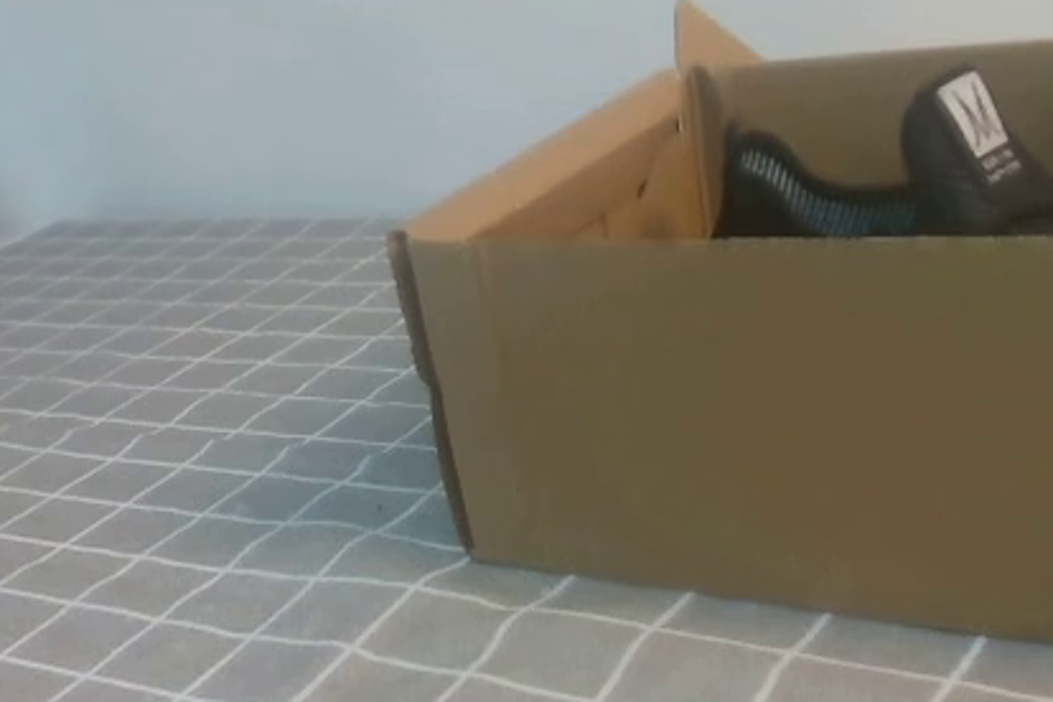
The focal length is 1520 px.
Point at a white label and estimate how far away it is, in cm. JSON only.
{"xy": [965, 97], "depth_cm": 53.3}
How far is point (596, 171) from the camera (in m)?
0.586
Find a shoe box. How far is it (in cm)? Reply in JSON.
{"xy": [980, 436], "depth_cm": 42.2}
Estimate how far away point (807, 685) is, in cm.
45.5
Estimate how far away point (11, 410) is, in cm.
83.8
